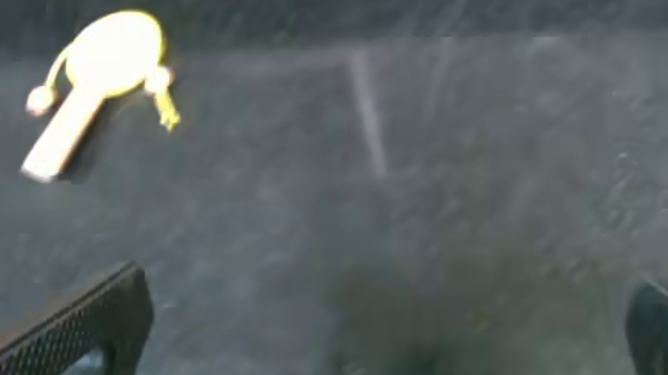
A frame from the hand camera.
Lateral offset direction of the wooden handle at [54, 146] relative to the TCP: left or right?
Left.

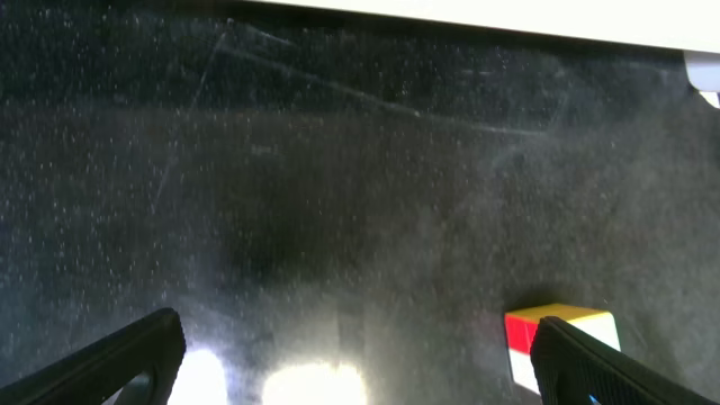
Lateral offset direction of the multicoloured cube at [593, 321] relative to the TCP: left or right?
Right.

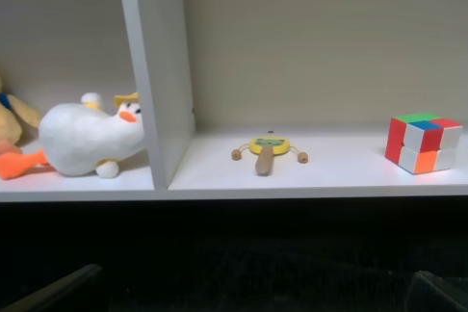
Lateral offset direction of the multicoloured cube at [425, 135] relative to the TCP: left or right?
Right.

